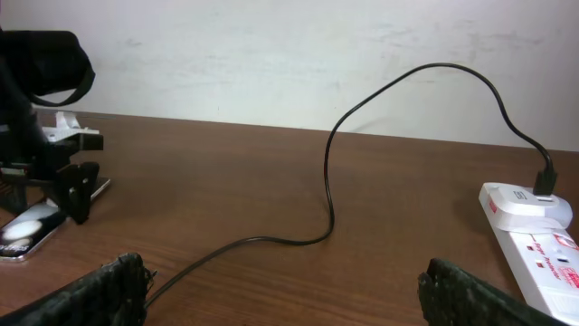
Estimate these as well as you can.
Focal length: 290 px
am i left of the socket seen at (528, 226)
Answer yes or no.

Yes.

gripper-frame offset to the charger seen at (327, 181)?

6.0 centimeters right, 14.2 centimeters down, 32.5 centimeters forward.

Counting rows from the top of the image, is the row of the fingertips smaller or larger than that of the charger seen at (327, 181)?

Larger.

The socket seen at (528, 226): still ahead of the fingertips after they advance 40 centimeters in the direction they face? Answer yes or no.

No.

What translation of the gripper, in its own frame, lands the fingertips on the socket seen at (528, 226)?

24.9 centimeters right, 11.5 centimeters down, 17.6 centimeters forward.

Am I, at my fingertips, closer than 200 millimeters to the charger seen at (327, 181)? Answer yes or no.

No.

